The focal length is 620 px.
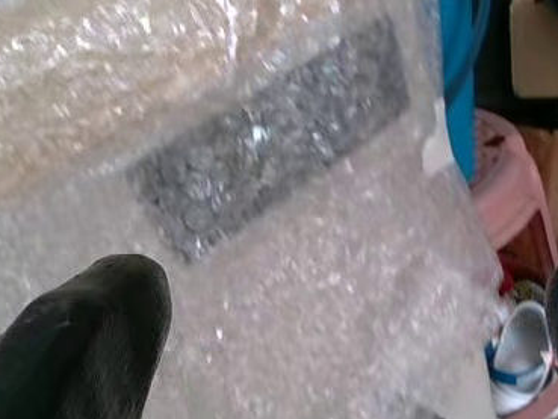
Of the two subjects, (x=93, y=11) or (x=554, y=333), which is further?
(x=93, y=11)

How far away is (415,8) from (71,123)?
17.2cm

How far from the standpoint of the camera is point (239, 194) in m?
0.283

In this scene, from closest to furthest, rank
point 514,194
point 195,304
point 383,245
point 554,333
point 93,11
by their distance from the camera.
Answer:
point 554,333 < point 93,11 < point 195,304 < point 383,245 < point 514,194

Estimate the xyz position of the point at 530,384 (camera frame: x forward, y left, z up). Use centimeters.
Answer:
(81.3, -34.5, -24.1)

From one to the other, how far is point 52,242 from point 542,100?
2.622ft

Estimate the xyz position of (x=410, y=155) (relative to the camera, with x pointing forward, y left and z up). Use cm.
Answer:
(33.3, -7.1, 2.9)

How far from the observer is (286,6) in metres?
0.269

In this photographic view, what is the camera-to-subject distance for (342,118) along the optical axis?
11.93 inches

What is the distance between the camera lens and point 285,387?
0.329m

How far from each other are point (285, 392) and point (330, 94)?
0.519 ft

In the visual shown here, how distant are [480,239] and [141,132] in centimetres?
20.3

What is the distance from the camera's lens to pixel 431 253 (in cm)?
36.5

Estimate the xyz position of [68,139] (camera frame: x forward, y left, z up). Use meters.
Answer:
(0.237, 0.077, 0.025)

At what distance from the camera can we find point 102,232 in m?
0.252

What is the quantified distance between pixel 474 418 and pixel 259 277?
264mm

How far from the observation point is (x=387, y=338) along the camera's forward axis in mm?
365

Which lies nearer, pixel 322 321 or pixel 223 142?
pixel 223 142

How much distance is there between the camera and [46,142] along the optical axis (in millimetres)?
233

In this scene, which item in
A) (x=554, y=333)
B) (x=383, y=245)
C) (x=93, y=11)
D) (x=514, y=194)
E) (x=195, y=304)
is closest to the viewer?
(x=554, y=333)

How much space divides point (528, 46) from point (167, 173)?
704 millimetres

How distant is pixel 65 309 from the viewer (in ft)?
0.249

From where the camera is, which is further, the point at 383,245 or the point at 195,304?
the point at 383,245
